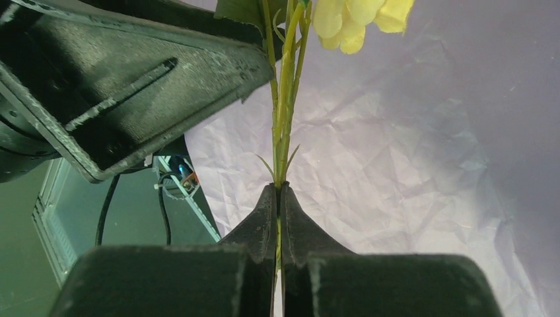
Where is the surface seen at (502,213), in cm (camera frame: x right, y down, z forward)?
(16.0, 4.0, 20.5)

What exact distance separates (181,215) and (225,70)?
1.107 ft

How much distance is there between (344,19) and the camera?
0.107 meters

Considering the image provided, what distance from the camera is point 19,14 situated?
0.092 meters

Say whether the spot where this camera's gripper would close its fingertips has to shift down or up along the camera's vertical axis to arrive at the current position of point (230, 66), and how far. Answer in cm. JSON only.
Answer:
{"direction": "up", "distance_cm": 5.0}

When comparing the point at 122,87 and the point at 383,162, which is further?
the point at 383,162

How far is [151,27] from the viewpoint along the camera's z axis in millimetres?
96

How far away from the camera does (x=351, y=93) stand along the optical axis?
10.38 inches

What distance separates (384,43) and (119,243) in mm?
497

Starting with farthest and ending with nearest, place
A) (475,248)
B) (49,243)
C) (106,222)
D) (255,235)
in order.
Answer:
(49,243), (106,222), (475,248), (255,235)

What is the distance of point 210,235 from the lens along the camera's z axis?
1.207ft

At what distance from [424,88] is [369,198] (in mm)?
104

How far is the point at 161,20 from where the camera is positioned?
0.158 m

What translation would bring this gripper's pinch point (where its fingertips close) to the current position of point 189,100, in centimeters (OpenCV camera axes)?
(-3.4, -3.9, -4.2)

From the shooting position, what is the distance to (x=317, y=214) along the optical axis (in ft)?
0.936

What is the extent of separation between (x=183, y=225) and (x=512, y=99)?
1.257ft

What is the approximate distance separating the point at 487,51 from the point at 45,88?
0.875 ft

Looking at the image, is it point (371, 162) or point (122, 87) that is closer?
point (122, 87)

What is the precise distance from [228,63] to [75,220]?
2.106 ft

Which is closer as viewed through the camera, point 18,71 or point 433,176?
point 18,71

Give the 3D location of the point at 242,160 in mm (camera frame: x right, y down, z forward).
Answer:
(-47, 2, 328)

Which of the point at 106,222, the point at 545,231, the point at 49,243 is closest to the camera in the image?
the point at 545,231

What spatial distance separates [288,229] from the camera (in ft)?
0.290

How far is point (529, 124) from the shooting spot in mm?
197

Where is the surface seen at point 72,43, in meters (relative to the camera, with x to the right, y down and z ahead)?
(-0.075, -0.041, 0.101)

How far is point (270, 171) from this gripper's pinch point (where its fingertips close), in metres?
0.155

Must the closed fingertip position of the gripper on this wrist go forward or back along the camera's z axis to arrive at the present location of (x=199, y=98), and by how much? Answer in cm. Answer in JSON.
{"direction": "back", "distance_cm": 4.2}
